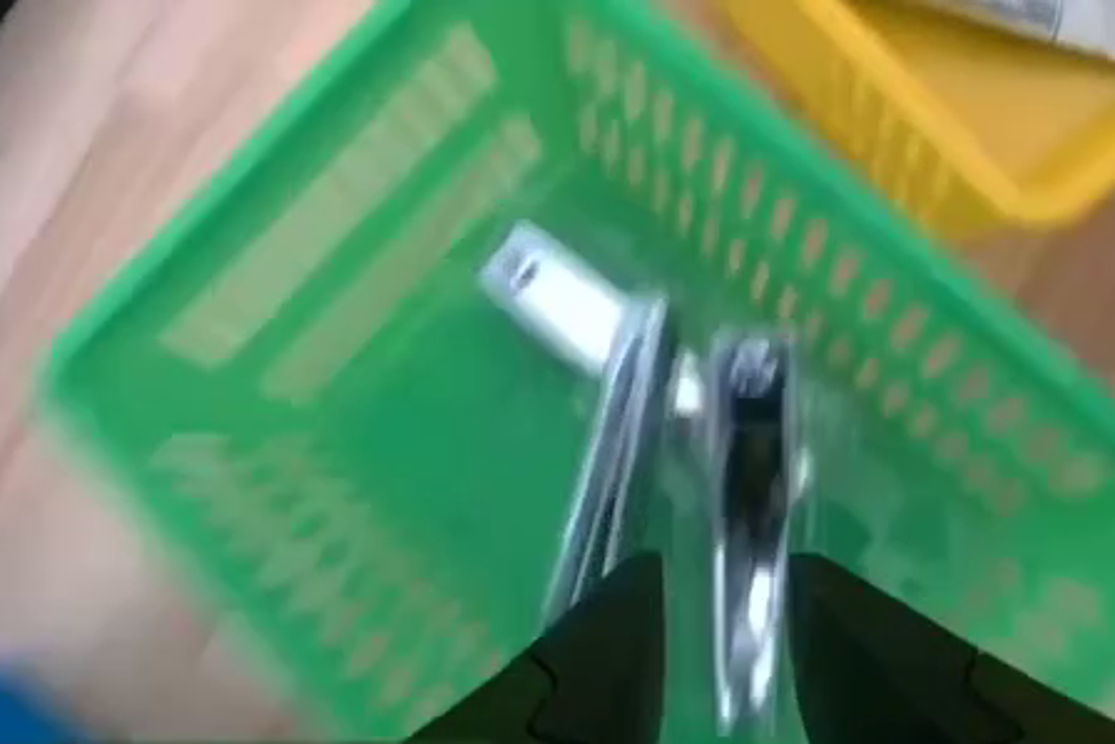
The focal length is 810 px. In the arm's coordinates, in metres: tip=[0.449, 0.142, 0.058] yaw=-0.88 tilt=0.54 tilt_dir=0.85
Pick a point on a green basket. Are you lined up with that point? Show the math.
Green basket: at (332, 421)
Spot straight below the gripper: (733, 598)
Error right in the image ≈ -0.085 m
Error up in the image ≈ 0.038 m
Image right, in the arm's axes = (cos(yaw), sin(yaw)) = (cos(-0.88), sin(-0.88)) = (0.637, -0.771)
Image up, in the arm's axes = (-sin(yaw), cos(yaw)) = (0.771, 0.637)
Move = error right × image right + error up × image up = -0.085 × (0.637, -0.771) + 0.038 × (0.771, 0.637) = (-0.025, 0.090) m
New position = tip + move = (0.449, 0.142) + (-0.025, 0.090) = (0.424, 0.232) m
Length of the move = √((-0.025)² + 0.090²) = 0.093 m
Lined up (within 0.02 m)? 0.093 ≥ 0.02, so no
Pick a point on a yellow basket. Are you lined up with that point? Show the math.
Yellow basket: at (994, 125)
Spot straight below the gripper: (733, 598)
Error right in the image ≈ 0.057 m
Error up in the image ≈ 0.098 m
Image right, in the arm's axes = (cos(yaw), sin(yaw)) = (cos(-0.88), sin(-0.88)) = (0.637, -0.771)
Image up, in the arm's axes = (-sin(yaw), cos(yaw)) = (0.771, 0.637)
Move = error right × image right + error up × image up = 0.057 × (0.637, -0.771) + 0.098 × (0.771, 0.637) = (0.112, 0.018) m
New position = tip + move = (0.449, 0.142) + (0.112, 0.018) = (0.561, 0.160) m
Length of the move = √(0.112² + 0.018²) = 0.113 m
Lined up (within 0.02 m)? 0.113 ≥ 0.02, so no
